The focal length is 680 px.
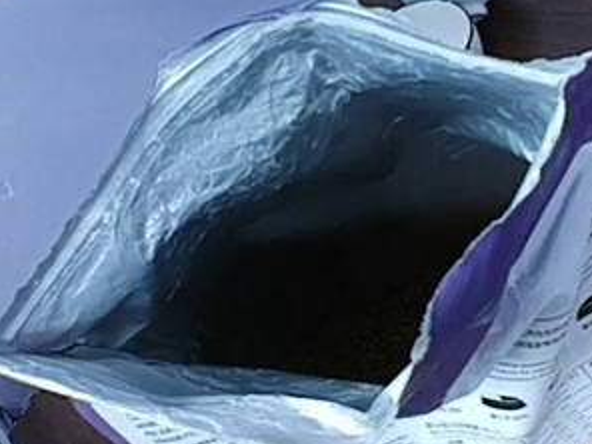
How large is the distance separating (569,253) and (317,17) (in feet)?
0.331

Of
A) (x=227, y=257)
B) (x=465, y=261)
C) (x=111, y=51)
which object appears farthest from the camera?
(x=111, y=51)

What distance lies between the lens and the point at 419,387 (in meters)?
0.152

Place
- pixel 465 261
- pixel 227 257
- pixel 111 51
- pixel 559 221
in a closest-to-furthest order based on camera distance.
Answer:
pixel 465 261 → pixel 559 221 → pixel 227 257 → pixel 111 51

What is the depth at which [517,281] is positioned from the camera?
0.581 feet

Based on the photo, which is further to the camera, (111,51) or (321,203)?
(111,51)

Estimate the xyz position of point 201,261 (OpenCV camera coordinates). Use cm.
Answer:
(-3.6, 1.5, 25.8)

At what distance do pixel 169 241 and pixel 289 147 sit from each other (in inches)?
2.07

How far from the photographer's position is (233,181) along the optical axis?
0.745 feet

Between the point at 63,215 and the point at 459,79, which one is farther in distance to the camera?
the point at 63,215

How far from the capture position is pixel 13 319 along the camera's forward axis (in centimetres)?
21.5

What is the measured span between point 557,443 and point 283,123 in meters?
0.178

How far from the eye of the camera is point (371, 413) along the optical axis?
0.152 meters

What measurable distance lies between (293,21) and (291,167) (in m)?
0.066

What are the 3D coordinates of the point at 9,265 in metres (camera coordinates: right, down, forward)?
(-0.306, 0.052, 0.683)

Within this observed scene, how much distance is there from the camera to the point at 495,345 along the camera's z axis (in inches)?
7.32

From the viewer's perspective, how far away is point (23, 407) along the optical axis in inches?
28.90

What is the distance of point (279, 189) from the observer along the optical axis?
0.251 m

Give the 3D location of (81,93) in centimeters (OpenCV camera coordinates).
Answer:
(-22.6, -12.8, 67.6)

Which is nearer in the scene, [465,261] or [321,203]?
[465,261]

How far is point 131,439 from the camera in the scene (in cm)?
26.8

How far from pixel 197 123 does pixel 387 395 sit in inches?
4.19

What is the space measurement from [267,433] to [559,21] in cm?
51.7
